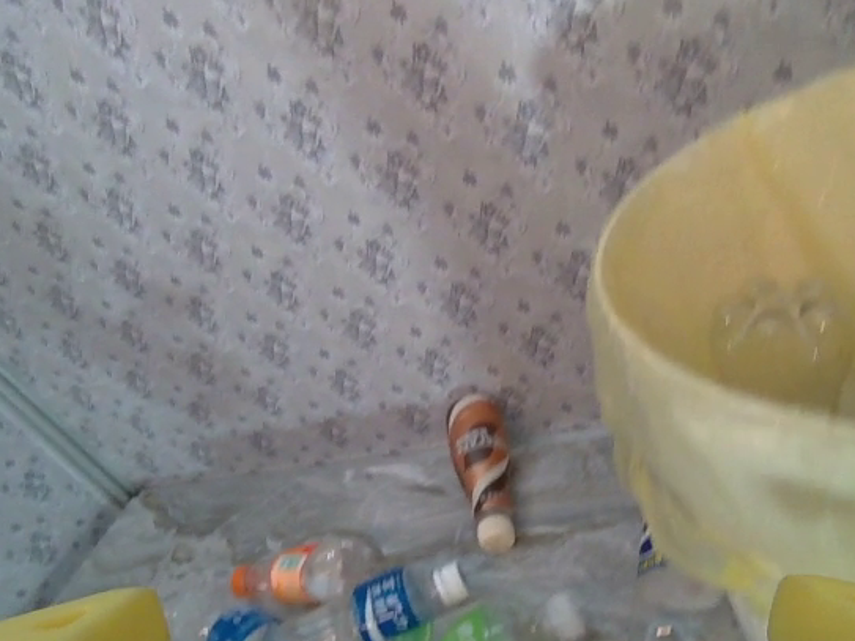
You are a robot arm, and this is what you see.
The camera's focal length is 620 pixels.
**What width must the gripper clear to close on the orange-brown bottle at [476, 424]? Measure in centimetres. Return JSON.**
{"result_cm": 4.6}

**From where this photo was taken, how far away is the bin? Measure in centimetres. Return JSON.**
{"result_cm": 32.7}

**Depth of the orange-brown bottle at [476, 424] from the viewer? Measure in centimetres. Return JSON.**
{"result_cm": 60.7}

